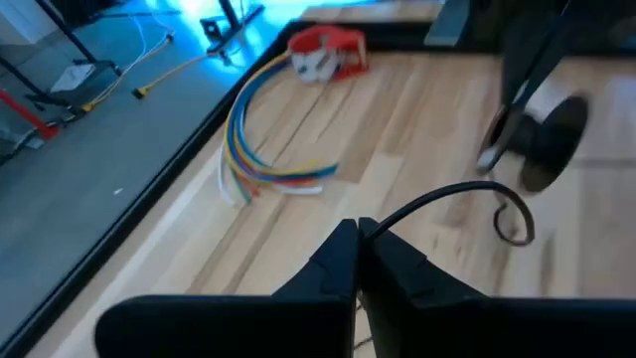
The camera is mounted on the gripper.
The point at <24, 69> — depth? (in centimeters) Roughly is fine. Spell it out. Three hundred twenty-eight centimetres.
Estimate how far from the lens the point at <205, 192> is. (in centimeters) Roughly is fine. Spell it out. Forty-six centimetres.
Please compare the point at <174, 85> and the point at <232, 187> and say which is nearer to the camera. The point at <232, 187>.
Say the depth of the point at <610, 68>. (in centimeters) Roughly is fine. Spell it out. Forty-one centimetres.
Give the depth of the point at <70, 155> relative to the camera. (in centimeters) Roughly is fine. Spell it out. Two hundred thirty centimetres.
